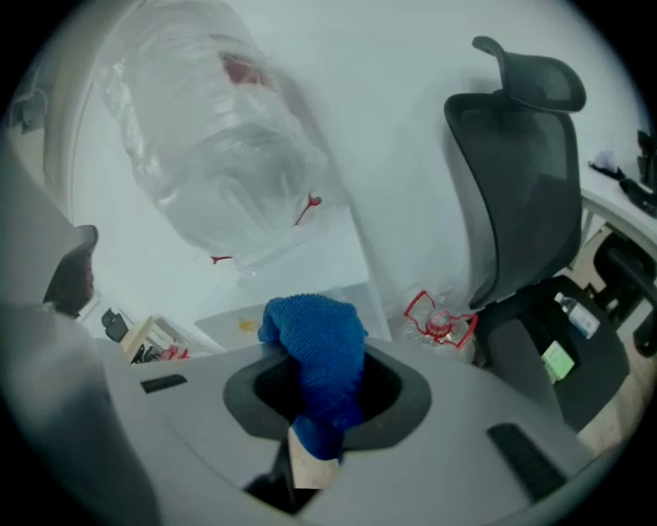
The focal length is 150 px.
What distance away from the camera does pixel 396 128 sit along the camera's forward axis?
0.790 feet

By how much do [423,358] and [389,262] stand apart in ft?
1.274

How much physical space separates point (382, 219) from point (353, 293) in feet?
0.929

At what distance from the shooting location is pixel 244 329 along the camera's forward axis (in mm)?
161

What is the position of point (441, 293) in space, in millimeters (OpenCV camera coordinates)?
(409, 123, 491)

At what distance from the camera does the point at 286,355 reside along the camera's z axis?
7.0 cm

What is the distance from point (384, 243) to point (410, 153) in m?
0.223

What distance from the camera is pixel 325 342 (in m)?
0.069

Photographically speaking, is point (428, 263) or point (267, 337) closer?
point (267, 337)

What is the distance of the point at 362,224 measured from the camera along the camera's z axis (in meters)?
0.366

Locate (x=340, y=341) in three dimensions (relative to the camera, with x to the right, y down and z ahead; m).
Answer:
(0.005, 0.039, 0.070)

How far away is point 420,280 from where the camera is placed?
467mm

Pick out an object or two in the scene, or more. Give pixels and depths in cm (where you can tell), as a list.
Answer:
- cloth (316, 345): 6.9 cm
- bottle (580, 316)

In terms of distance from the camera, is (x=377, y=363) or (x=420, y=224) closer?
(x=377, y=363)

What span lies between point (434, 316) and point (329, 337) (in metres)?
0.401

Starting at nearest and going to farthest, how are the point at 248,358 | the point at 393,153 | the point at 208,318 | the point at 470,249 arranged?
the point at 248,358 < the point at 208,318 < the point at 393,153 < the point at 470,249

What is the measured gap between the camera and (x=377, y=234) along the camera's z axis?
1.258 feet

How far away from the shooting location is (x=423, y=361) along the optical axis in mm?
63
